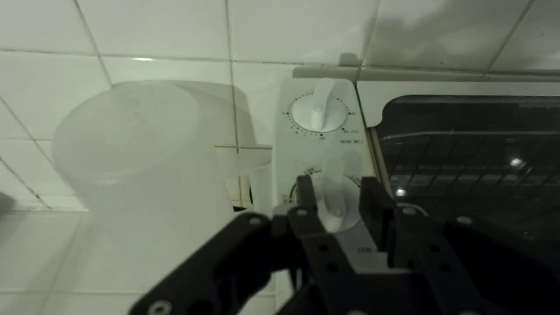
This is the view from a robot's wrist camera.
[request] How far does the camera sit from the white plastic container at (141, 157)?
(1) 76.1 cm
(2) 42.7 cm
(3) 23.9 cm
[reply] 3
